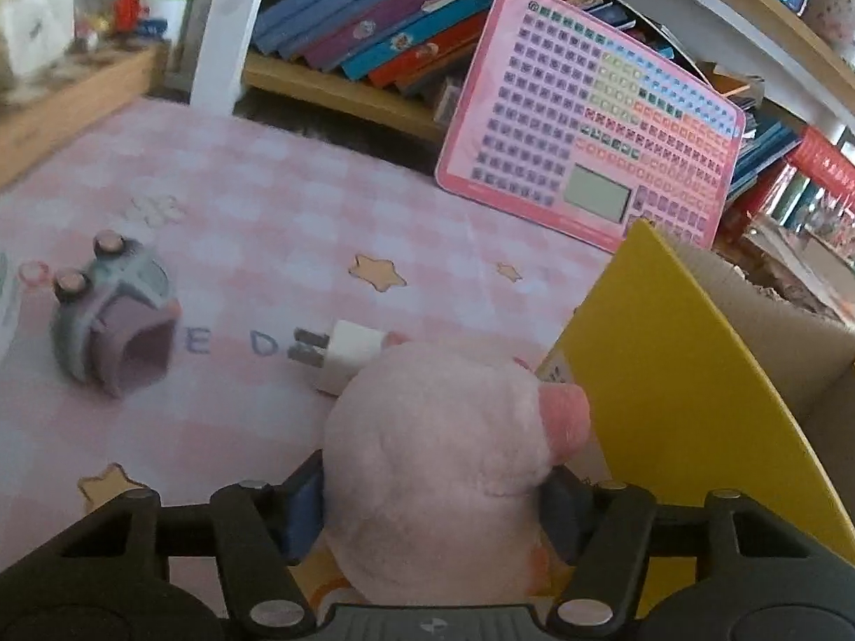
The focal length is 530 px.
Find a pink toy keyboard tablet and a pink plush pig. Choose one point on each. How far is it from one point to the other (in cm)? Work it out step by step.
Pink toy keyboard tablet: at (594, 130), depth ≈ 45.7 cm
Pink plush pig: at (447, 459), depth ≈ 11.1 cm
Difference across the image ≈ 27.2 cm
Depth difference = 45.7 - 11.1 = 34.6 cm
Distance = √(difference across the image² + depth difference²) = √(27.2² + 34.6²) = 44.0 cm
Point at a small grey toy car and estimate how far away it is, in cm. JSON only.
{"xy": [111, 319], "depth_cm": 16.4}
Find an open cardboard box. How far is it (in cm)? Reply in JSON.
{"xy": [678, 361], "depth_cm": 16.0}
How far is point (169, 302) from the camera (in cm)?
18.1
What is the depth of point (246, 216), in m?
0.31
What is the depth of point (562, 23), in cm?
42.1
